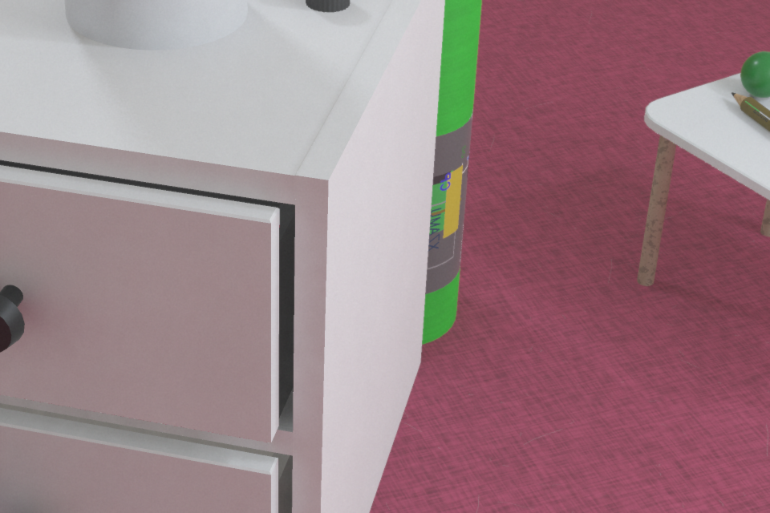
Quick one: depth of the spot at pixel <464, 255> (cm)? Answer: Approx. 109.4cm.
Using depth, how far is the spot at pixel <464, 255> from the spot at pixel <476, 317> (cm)? Answer: Approx. 7.6cm.
which is nearer, the spot at pixel <476, 317> or the spot at pixel <712, 78> Answer: The spot at pixel <476, 317>.
Which one is less deep in the scene, the spot at pixel <182, 398> or the spot at pixel <753, 58>? Answer: The spot at pixel <182, 398>.
So how far away from us is the spot at pixel <704, 98> in this picture (cm)? Answer: Approx. 102.5cm.
Give an estimate of the distance between the spot at pixel <707, 268> and the spot at pixel <182, 398>. In cm, please. Answer: Approx. 52.5cm.
How far is it from the spot at pixel <712, 78> over to the spot at pixel <704, 98> (cm)? Answer: Approx. 34.0cm.
